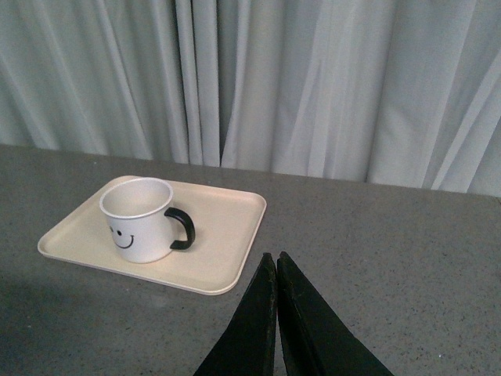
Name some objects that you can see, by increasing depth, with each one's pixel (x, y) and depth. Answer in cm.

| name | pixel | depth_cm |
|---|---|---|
| white mug | [124, 246] | 40.3 |
| white curtain | [408, 92] | 48.4 |
| beige tray | [227, 222] | 50.8 |

